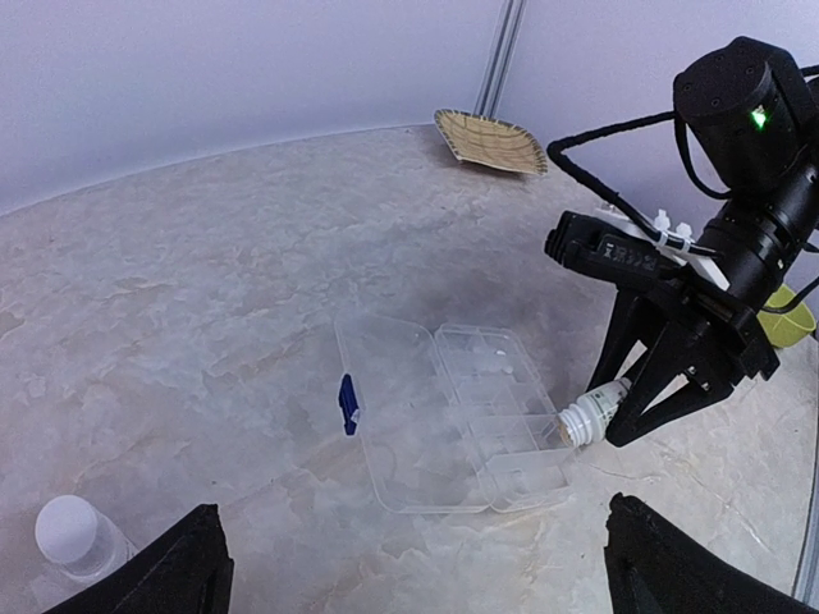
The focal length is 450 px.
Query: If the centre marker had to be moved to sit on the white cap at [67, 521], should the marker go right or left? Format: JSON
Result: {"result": "left"}
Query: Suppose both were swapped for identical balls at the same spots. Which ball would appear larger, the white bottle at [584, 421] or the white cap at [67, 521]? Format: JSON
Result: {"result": "the white cap"}
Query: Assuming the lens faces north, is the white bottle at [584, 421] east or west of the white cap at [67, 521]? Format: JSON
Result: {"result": "east"}
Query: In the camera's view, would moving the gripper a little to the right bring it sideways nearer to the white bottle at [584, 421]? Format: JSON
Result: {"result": "yes"}
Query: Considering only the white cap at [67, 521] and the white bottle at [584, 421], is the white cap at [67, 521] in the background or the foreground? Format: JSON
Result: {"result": "the foreground"}
